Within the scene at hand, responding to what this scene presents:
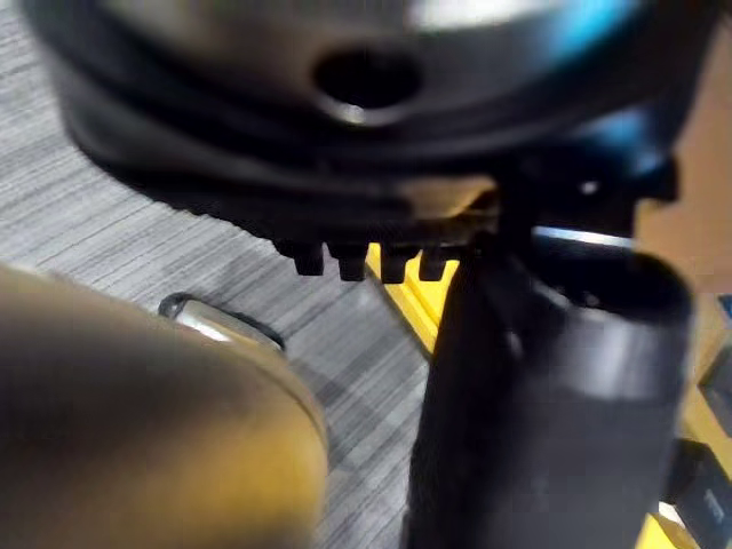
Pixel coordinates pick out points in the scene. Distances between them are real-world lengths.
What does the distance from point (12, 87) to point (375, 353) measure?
0.791 m

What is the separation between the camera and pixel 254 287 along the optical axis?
632 mm

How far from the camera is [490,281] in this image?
47 mm

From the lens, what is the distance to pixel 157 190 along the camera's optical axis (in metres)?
0.064

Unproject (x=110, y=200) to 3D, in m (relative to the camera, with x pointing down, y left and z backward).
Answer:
(-0.158, 0.458, -0.578)

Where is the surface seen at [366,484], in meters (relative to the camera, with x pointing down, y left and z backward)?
(0.375, 0.027, -0.672)

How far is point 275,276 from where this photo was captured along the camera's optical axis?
644 mm

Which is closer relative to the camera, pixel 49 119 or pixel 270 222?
pixel 270 222

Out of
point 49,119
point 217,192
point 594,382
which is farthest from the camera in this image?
point 49,119

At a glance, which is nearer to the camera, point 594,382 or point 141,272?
point 594,382

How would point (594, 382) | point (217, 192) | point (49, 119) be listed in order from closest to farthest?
point (594, 382) → point (217, 192) → point (49, 119)

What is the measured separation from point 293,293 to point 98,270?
0.317 meters

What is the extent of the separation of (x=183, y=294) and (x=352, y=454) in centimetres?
43.3

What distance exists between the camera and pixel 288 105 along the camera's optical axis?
48 mm

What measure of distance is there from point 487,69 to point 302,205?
35 mm

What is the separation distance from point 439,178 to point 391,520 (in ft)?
2.575

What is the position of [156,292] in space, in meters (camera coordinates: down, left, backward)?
(-0.002, 0.387, -0.589)

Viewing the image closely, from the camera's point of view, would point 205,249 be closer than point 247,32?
No

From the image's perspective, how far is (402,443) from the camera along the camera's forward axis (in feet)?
2.293

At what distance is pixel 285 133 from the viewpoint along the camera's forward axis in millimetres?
50

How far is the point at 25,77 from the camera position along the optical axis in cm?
56.1

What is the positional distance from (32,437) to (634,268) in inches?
5.94

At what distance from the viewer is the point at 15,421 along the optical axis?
3.82 inches
